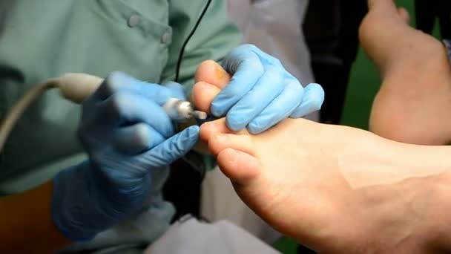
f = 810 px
1. Tell which is farther away: the point at [96, 30] or the blue latex glove at [117, 156]. Format: JSON
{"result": "point at [96, 30]"}
2. How far does the camera sit from the point at [449, 187]? Answer in m. Format: JSON
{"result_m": 0.789}
3. Is the point at [268, 209] less than 1 m away from where the picture was taken? Format: JSON
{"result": true}
